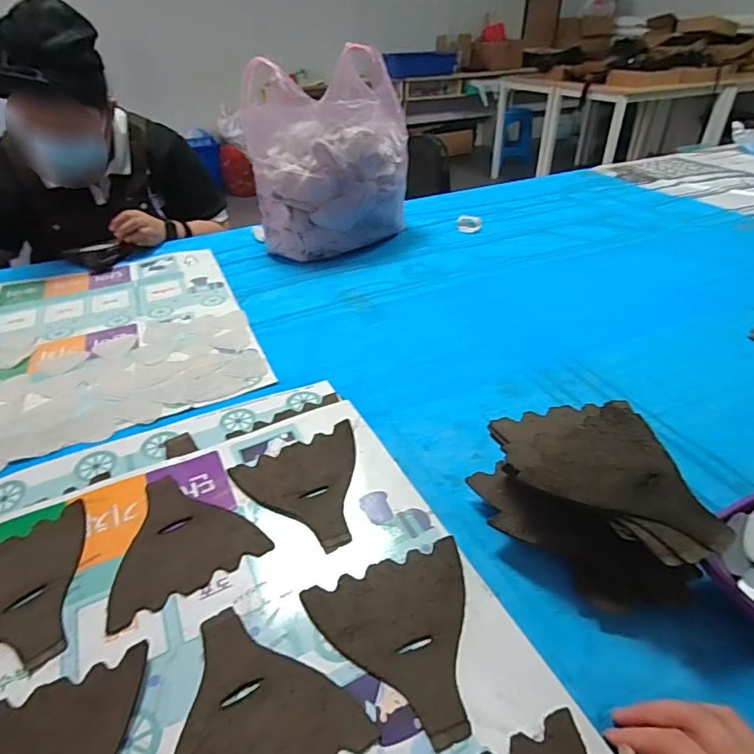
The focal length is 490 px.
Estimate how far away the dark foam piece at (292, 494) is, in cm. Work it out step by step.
Opposite edges: (230, 479), (352, 428)
Physical size ≈ 12.6 cm
Size in pixels = √((352 - 230)² + (479 - 428)²) = 132 px
Distance from the camera = focal length × physical size / size in pixels = 490 × 12.6 / 132 = 46.8 cm
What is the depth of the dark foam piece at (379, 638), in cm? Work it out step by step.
Opposite edges: (376, 563), (447, 749)
Physical size ≈ 14.5 cm
Size in pixels = √((447 - 376)² + (749 - 563)²) = 199 px
Distance from the camera = focal length × physical size / size in pixels = 490 × 14.5 / 199 = 35.7 cm
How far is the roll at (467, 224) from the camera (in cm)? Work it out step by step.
Opposite edges: (456, 224), (482, 224)
Physical size ≈ 5.7 cm
Size in pixels = 482 - 456 = 26 px
Distance from the camera = focal length × physical size / size in pixels = 490 × 5.7 / 26 = 107.4 cm
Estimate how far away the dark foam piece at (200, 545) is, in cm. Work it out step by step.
Opposite edges: (106, 633), (272, 541)
Physical size ≈ 17.1 cm
Size in pixels = √((272 - 106)² + (633 - 541)²) = 190 px
Distance from the camera = focal length × physical size / size in pixels = 490 × 17.1 / 190 = 44.1 cm
